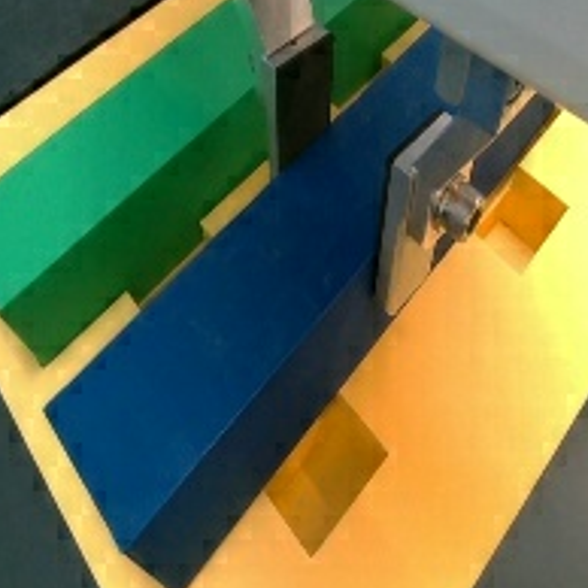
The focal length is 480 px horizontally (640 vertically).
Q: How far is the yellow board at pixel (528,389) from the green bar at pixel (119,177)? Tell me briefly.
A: It's about 0.142 m.
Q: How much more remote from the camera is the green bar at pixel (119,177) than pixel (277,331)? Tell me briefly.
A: I'd say 0.041 m.
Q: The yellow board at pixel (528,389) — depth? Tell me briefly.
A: 0.147 m from the camera.
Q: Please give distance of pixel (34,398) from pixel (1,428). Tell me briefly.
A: They're about 0.072 m apart.
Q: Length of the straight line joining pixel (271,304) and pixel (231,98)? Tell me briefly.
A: Close to 0.075 m.
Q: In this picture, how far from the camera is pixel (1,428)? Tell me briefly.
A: Roughly 0.211 m from the viewpoint.
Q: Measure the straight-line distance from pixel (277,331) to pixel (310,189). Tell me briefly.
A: Approximately 0.038 m.
